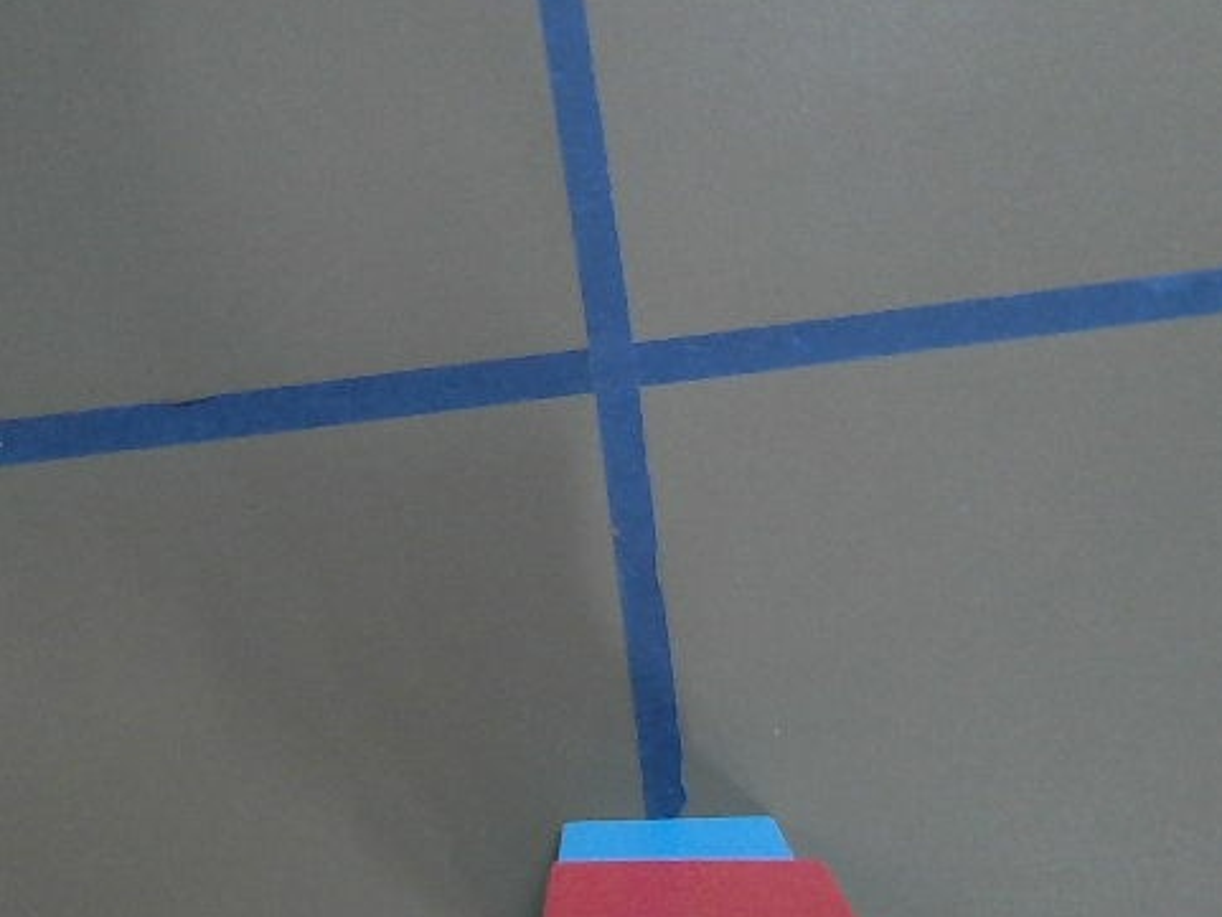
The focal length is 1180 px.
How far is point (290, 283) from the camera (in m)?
0.259
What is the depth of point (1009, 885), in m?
0.268
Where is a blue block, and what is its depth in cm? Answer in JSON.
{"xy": [694, 834], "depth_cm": 25.4}
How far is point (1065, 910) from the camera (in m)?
0.268
